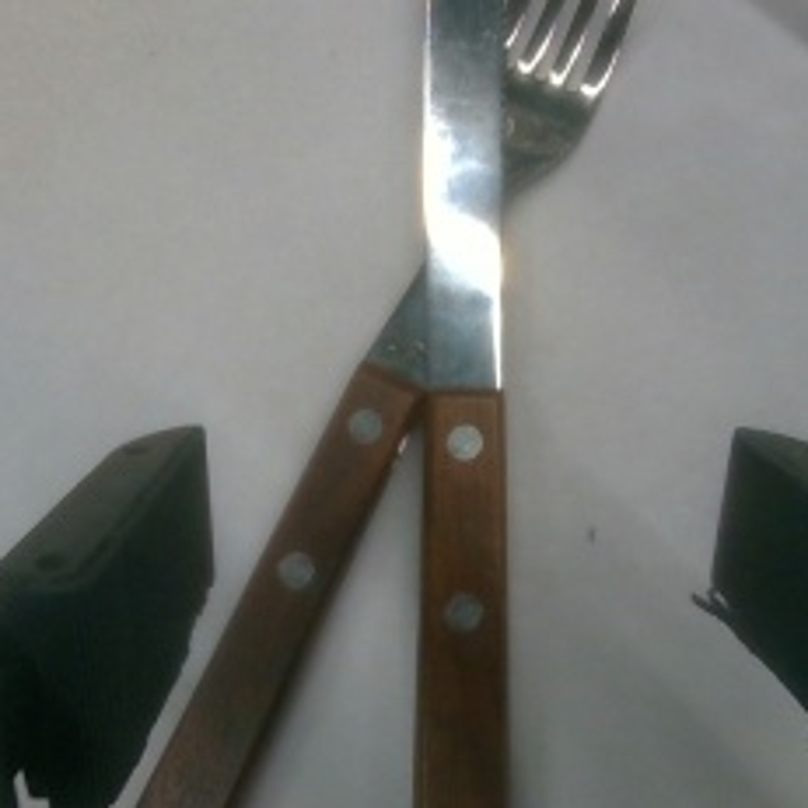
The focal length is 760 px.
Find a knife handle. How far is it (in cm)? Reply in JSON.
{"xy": [463, 589], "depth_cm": 12.6}
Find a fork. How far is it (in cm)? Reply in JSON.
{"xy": [561, 43], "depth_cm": 14.8}
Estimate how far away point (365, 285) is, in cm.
14.6
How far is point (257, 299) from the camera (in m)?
0.15
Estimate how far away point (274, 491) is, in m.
0.14
